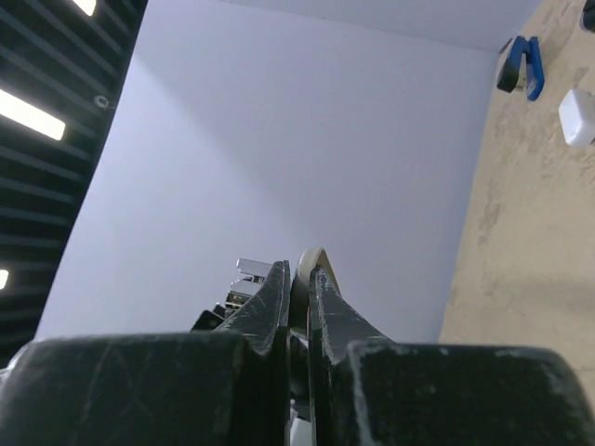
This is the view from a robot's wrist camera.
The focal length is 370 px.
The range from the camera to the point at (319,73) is 90.5 centimeters.
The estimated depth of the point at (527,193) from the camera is 52.5 centimeters.
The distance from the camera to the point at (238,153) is 89.5 centimeters.
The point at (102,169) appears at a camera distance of 92.3 centimeters.
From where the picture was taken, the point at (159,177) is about 90.5 centimeters away.
